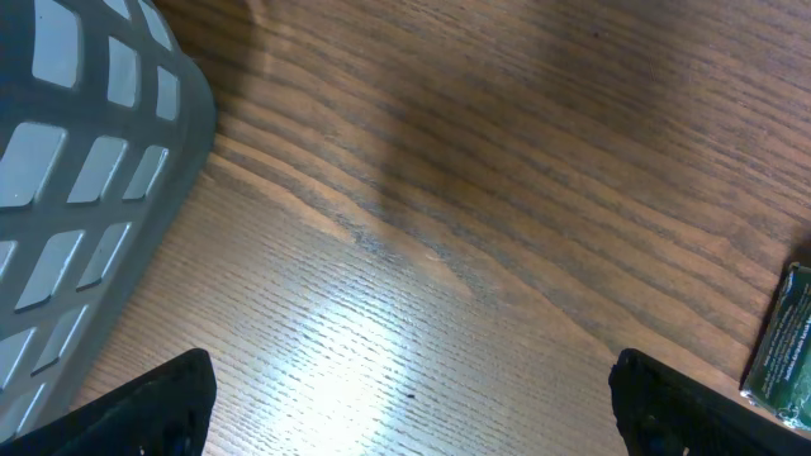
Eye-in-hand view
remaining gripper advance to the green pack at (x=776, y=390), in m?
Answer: Depth-wise, along the approach, the green pack at (x=776, y=390) lies in front of the fingers by 0.053 m.
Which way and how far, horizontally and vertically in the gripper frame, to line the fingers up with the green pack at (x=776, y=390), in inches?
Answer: The in-plane displacement from the gripper axis to the green pack at (x=776, y=390) amounts to 6.1 in right and 2.5 in down.
